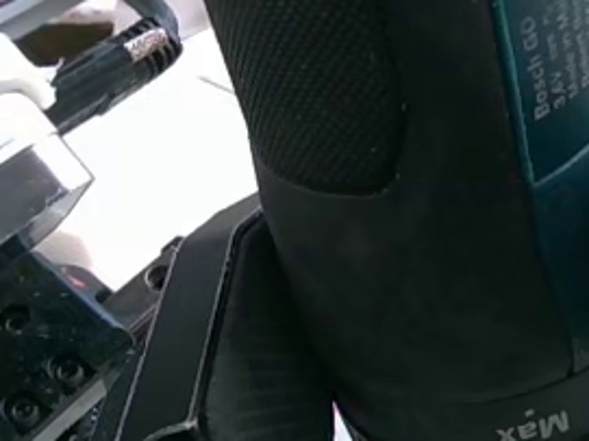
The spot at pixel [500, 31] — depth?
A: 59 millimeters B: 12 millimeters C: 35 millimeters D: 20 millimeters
A
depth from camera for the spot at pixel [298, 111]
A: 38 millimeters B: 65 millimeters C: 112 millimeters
B
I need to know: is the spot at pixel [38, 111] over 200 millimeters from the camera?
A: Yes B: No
B
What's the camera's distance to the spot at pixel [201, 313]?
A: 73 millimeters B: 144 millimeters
A
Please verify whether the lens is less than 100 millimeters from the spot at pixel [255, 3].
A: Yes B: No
A
